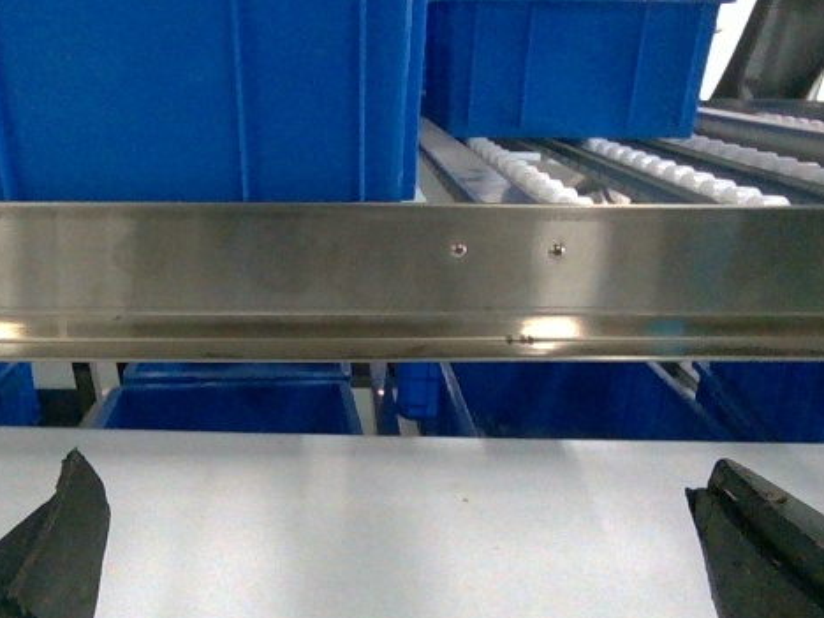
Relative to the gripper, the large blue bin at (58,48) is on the left.
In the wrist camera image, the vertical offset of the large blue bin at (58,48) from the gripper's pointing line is 1.2 cm up.
